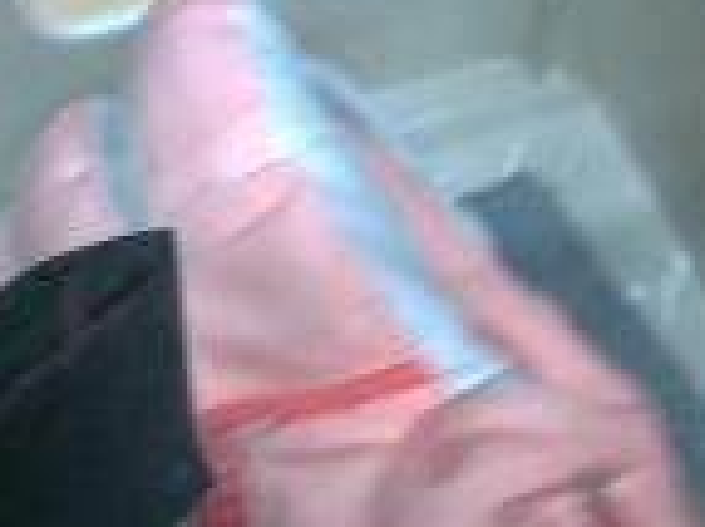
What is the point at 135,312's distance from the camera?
0.092 metres

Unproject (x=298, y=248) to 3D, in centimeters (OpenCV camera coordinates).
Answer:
(-0.6, -0.2, 14.7)

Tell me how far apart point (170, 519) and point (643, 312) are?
0.161m

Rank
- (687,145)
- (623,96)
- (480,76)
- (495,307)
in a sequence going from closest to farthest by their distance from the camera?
(495,307), (687,145), (623,96), (480,76)

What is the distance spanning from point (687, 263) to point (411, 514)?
16.6 centimetres

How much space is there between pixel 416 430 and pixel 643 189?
16.4 cm

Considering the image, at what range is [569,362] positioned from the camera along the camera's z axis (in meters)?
0.147

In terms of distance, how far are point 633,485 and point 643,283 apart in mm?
154

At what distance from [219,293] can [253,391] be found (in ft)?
0.048

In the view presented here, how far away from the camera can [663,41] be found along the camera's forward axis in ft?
0.804

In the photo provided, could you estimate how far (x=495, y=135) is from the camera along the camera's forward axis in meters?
0.286

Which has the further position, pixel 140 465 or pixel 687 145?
pixel 687 145

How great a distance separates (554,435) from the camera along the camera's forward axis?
12.8 cm

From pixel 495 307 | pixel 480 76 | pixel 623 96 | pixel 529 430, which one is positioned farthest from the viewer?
pixel 480 76

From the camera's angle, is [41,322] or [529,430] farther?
[529,430]

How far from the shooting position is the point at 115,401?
0.291 feet

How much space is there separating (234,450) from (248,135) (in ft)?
0.152

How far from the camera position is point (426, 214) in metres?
0.161

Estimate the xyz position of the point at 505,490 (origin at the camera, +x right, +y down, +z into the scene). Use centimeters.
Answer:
(1.7, 2.5, 11.9)

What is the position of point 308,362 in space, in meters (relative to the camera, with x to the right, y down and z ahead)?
(-0.005, 0.013, 0.141)

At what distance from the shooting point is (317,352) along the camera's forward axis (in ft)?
0.465

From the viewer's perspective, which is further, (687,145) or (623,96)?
(623,96)

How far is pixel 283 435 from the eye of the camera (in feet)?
0.450
